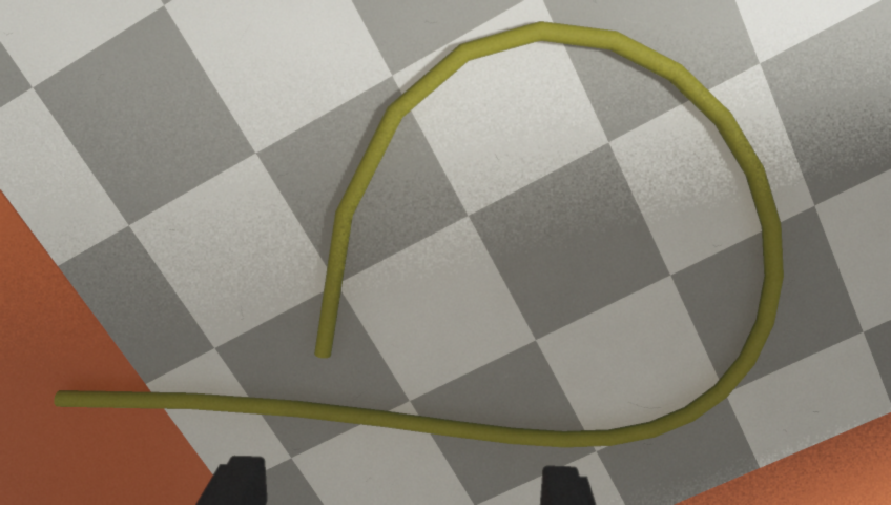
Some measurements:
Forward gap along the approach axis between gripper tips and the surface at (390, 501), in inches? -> around 4.1 inches
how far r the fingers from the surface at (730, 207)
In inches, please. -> around 6.4 inches
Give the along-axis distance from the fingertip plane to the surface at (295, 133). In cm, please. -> around 10.4 centimeters
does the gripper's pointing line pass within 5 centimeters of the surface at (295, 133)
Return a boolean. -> false
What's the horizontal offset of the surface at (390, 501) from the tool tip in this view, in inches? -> 0.6 inches left
